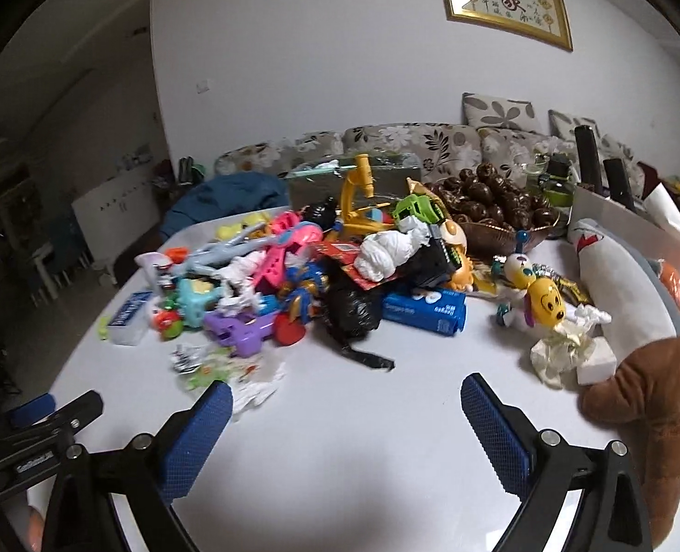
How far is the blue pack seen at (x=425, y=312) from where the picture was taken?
Close to 25.5 centimetres.
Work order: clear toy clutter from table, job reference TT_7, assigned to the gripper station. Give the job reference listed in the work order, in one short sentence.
The job reference is TT_7.
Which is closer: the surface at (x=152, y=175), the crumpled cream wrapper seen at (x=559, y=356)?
The crumpled cream wrapper seen at (x=559, y=356) is closer.
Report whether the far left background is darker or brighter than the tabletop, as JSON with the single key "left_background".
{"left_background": "darker"}
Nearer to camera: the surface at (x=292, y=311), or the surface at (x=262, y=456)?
The surface at (x=262, y=456) is nearer the lens.
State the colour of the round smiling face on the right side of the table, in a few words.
Yellow
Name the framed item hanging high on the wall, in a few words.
A framed picture with Chinese calligraphy
